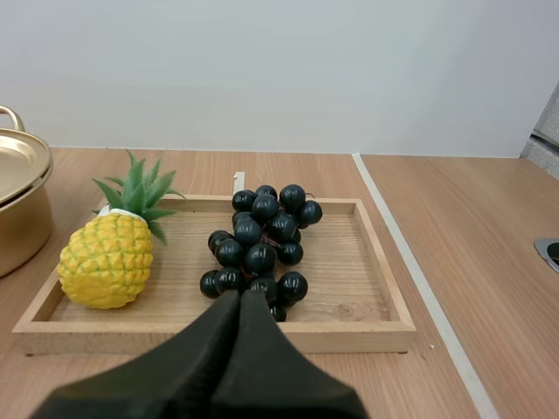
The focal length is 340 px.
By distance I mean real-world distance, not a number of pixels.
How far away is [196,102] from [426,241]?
0.324 meters

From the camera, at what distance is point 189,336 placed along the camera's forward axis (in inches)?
3.01

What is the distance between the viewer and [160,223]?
1.076 feet

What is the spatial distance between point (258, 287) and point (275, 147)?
29.7 centimetres

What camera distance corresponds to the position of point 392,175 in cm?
44.8

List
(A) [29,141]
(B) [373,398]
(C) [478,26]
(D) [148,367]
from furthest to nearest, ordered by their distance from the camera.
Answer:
(C) [478,26], (A) [29,141], (B) [373,398], (D) [148,367]

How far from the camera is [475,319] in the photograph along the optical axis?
0.869 feet

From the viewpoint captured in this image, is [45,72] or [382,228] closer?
[382,228]

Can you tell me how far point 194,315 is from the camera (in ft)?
0.802

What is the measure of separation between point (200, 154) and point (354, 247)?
0.863 ft

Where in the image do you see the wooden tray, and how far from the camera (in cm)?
[88, 339], 21.6 cm

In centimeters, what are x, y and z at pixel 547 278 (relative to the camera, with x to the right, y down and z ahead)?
(24.4, 6.1, 30.8)

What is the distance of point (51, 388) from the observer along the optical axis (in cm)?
20.6

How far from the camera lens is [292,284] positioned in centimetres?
22.8

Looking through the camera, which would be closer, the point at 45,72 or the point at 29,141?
the point at 29,141

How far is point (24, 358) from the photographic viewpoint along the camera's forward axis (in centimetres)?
22.0

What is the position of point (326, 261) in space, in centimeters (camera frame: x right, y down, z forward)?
(3.9, 4.3, 29.9)

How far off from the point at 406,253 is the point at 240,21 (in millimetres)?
313
